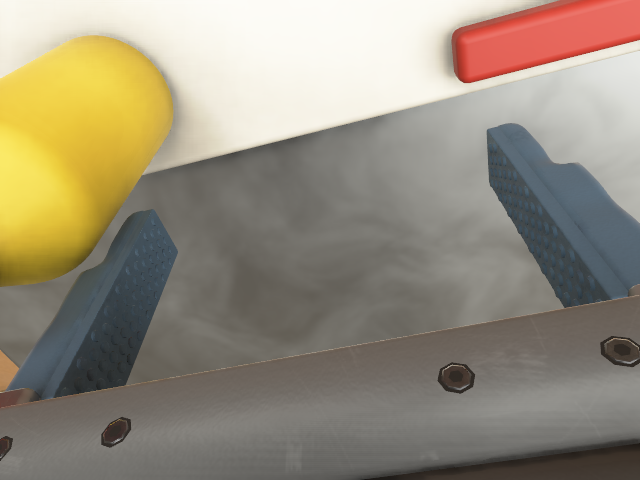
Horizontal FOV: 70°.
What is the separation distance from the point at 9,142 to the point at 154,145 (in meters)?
0.067

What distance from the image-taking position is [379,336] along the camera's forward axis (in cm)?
30.4

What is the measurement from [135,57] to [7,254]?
98 mm

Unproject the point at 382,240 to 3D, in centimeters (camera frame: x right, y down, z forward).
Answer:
(3.5, 0.0, 25.7)

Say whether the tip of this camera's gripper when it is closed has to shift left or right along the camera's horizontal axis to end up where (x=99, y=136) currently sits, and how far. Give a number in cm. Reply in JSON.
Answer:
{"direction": "left", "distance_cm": 6.5}

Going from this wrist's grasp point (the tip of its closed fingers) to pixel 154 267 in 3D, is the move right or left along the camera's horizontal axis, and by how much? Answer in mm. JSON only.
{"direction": "left", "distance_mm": 53}

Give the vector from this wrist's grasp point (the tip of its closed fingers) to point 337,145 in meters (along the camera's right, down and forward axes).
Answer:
(0.009, -0.031, 0.069)

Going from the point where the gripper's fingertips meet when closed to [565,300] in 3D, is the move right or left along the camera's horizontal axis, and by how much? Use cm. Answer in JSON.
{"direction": "right", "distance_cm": 5.5}

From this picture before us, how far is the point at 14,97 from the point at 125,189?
1.53 inches

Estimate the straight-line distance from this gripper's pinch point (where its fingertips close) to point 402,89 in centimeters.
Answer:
7.3

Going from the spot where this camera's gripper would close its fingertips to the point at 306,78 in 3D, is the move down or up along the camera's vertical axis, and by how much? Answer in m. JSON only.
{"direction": "up", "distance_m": 0.053}

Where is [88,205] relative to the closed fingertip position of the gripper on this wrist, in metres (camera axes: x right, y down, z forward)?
(-0.062, 0.006, -0.030)

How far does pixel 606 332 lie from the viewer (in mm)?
60

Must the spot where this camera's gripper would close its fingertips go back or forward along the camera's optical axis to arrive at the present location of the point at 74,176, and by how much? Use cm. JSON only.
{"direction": "back", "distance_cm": 3.4}

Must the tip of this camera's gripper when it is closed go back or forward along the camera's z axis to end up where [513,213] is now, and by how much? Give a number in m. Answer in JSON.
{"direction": "back", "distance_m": 0.027}

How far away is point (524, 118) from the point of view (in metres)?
0.214

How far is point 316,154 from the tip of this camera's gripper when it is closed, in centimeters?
7.6

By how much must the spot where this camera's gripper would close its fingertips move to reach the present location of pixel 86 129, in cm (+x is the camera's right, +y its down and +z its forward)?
(-6.7, -1.7, -2.2)

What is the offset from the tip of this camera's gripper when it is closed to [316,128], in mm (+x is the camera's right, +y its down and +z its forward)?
(-1, -35, 51)

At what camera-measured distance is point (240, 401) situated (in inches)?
2.64
